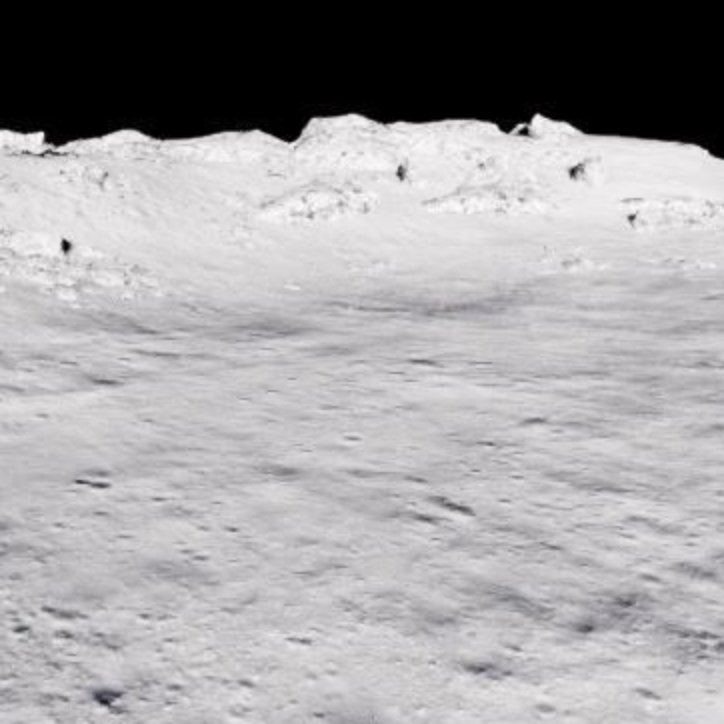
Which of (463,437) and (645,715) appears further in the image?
(463,437)

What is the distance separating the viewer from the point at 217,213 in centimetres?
4483

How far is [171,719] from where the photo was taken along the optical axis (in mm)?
8632

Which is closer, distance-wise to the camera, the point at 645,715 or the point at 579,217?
the point at 645,715

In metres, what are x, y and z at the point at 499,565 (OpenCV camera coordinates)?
(2.60, 3.92, 13.08)

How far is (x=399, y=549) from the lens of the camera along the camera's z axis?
1305 cm

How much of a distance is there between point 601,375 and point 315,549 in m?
15.2

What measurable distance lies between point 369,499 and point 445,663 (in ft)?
15.4

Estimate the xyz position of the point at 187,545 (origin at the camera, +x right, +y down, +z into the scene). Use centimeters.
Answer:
(-341, 349, 1226)

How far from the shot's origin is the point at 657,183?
6472 cm

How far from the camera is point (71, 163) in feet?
144

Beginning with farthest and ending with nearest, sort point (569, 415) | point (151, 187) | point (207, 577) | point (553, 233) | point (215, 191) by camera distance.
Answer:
point (553, 233) > point (215, 191) > point (151, 187) > point (569, 415) > point (207, 577)

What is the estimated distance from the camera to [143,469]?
14.8 meters

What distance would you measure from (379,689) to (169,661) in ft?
10.2

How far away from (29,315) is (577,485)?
21734 mm

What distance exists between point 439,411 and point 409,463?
3.70 m

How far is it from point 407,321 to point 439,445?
14114 millimetres

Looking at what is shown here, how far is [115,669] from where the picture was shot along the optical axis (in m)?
9.23

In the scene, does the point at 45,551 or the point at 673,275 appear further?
the point at 673,275

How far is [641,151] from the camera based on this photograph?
72.4 meters

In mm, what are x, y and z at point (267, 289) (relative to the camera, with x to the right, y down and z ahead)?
(-5400, -4147, 35173)

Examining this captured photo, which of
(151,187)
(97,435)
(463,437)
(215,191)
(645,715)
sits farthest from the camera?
(215,191)

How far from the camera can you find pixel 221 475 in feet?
49.1
